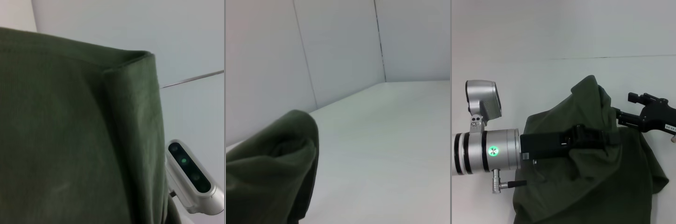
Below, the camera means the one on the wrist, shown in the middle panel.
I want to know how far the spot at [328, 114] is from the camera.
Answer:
The image puts the spot at [328, 114] at a depth of 910 mm.
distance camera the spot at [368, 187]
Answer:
From the lens, the spot at [368, 187] is about 439 mm away.
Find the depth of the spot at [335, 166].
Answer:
The spot at [335, 166] sits 534 mm from the camera.
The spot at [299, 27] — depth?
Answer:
The image puts the spot at [299, 27] at a depth of 957 mm.
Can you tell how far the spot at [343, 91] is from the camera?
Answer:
The spot at [343, 91] is at a depth of 1111 mm.
